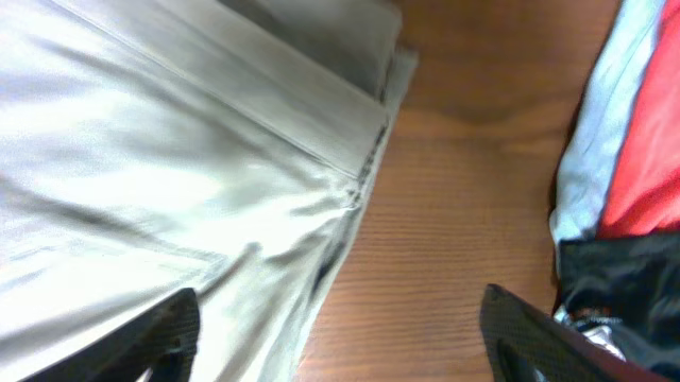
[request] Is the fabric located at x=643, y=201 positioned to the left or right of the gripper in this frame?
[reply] Right.
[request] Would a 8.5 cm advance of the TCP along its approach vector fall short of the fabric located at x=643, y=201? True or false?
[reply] True.
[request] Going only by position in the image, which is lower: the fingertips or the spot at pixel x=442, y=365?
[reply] The spot at pixel x=442, y=365.
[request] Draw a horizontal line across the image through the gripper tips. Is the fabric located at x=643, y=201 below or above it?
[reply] Above.
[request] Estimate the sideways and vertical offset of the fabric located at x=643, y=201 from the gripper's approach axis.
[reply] Right 21.1 cm / down 3.4 cm.
